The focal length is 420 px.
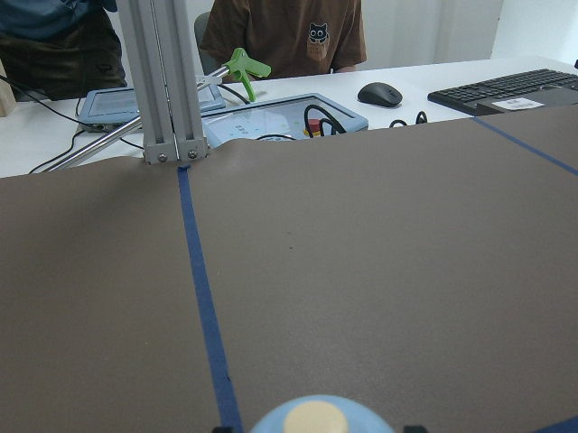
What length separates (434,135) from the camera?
20.78 inches

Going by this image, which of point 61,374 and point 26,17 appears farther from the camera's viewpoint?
point 26,17

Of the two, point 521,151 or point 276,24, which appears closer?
point 521,151

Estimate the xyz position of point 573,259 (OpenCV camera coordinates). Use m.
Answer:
(0.218, 0.031, 0.319)

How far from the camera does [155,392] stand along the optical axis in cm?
22.7

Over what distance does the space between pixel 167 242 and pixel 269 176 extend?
0.462ft

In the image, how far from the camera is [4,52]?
1.165 metres

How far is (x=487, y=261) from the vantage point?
0.319 meters

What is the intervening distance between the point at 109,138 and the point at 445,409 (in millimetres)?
651

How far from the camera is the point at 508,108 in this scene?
71.0 cm

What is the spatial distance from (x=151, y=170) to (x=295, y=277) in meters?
0.237

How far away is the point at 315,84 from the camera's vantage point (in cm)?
110.4

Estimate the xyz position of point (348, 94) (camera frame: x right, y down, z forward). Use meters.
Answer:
(0.145, -0.304, 1.028)

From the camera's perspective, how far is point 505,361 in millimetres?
241

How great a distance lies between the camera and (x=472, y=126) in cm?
55.2

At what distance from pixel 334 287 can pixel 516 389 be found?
123 millimetres

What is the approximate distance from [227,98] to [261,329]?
0.796 meters

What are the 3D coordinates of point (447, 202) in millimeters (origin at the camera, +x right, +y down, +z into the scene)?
(148, -15, 393)

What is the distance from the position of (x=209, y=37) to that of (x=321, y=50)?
0.356 meters

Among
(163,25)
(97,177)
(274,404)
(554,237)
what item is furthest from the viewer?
(97,177)

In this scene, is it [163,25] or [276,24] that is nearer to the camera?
[163,25]

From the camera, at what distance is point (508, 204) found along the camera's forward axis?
0.388 m

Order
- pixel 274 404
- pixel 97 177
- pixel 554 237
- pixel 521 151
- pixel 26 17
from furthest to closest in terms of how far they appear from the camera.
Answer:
pixel 26 17
pixel 521 151
pixel 97 177
pixel 554 237
pixel 274 404
